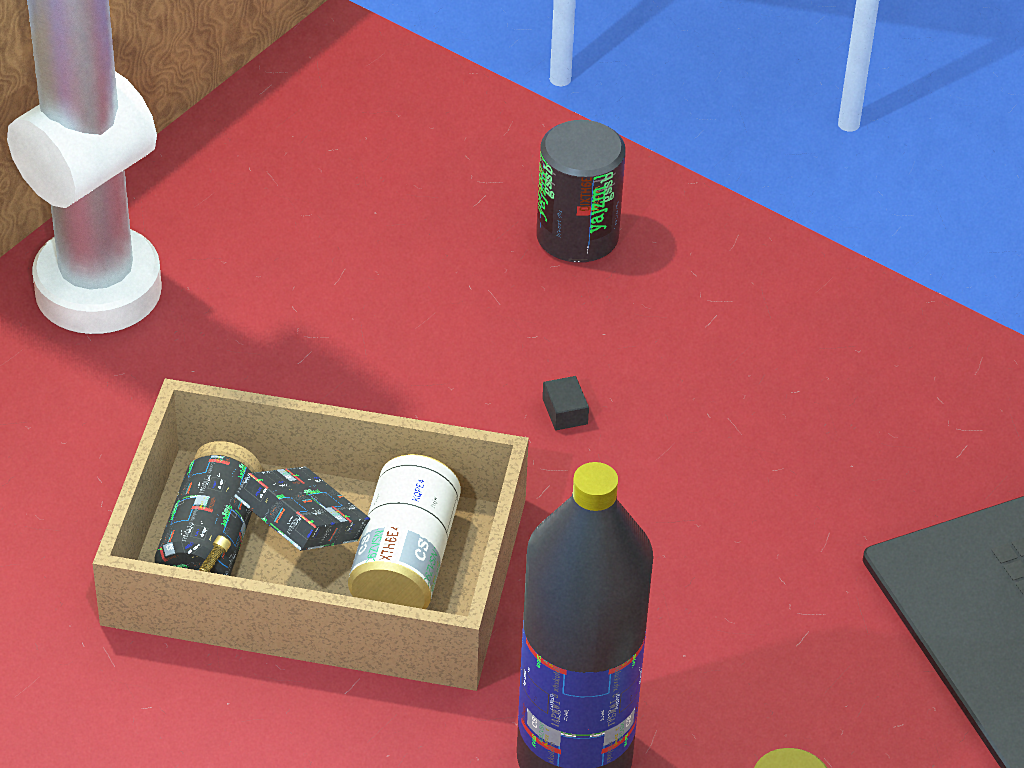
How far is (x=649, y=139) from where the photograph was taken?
11.786ft

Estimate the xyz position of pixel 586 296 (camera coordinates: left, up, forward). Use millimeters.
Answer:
(-65, 77, 2457)

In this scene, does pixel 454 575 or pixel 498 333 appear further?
pixel 498 333

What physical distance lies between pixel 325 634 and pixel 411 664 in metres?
0.070

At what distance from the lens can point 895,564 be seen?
7.347ft

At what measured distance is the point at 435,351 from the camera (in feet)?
7.891

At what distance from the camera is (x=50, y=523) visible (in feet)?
7.409

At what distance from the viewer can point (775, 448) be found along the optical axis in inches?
92.08

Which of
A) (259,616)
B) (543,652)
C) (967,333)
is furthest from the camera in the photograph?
(967,333)

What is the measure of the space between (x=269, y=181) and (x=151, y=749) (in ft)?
2.094

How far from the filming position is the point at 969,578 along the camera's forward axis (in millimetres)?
2231

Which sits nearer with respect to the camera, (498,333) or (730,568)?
(730,568)

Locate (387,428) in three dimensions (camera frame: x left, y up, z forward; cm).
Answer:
(10.0, -3.6, 224.5)

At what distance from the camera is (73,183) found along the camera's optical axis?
2269 mm

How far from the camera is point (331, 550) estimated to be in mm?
2244

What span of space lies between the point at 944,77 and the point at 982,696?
5.534 ft

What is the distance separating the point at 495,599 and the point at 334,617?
0.445 feet
